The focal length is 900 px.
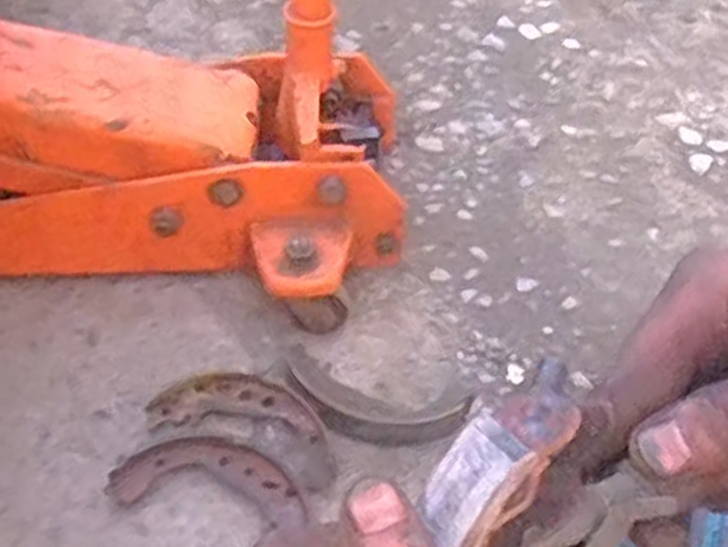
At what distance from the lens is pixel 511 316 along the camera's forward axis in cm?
89.5

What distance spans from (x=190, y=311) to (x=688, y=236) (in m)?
0.53

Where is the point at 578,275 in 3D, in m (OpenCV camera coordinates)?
(0.220, 0.002, 0.921)

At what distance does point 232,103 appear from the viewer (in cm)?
86.0

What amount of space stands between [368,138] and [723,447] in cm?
60.5

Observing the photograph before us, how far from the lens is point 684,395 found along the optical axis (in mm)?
260

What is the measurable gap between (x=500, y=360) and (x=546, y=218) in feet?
0.64

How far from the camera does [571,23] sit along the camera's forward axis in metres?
1.22

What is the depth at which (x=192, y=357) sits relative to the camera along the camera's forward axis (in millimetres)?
844

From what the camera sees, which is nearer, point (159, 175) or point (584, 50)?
point (159, 175)

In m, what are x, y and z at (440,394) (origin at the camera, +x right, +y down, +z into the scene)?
(0.070, 0.111, 0.824)

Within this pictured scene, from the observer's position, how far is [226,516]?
0.74 meters

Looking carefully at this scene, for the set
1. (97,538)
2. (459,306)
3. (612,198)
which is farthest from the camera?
(612,198)

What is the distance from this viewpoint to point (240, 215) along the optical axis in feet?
2.73

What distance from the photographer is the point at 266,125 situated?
922 millimetres

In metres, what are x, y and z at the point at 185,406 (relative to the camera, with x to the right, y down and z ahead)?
(-0.156, 0.116, 0.791)

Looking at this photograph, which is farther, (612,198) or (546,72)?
(546,72)

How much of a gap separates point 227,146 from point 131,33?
0.45 metres

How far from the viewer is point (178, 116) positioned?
0.82 m

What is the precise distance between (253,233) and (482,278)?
247 millimetres

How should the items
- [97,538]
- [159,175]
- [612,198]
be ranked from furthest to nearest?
[612,198] → [159,175] → [97,538]

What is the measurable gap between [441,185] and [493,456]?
2.592 feet

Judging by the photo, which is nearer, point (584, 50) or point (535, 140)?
point (535, 140)
